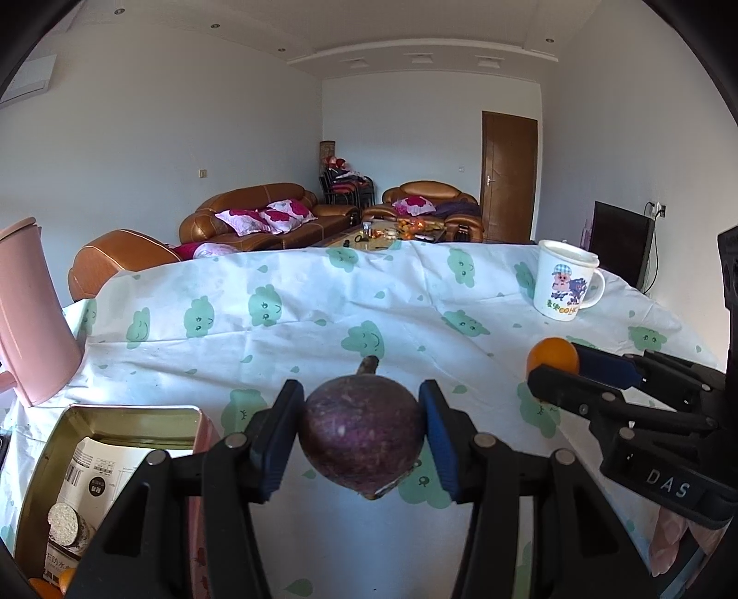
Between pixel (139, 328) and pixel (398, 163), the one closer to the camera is pixel (139, 328).
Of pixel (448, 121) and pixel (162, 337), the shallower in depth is pixel (162, 337).
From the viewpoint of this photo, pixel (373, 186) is 4.2 m away.
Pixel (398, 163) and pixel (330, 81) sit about 2.0 m from each other.
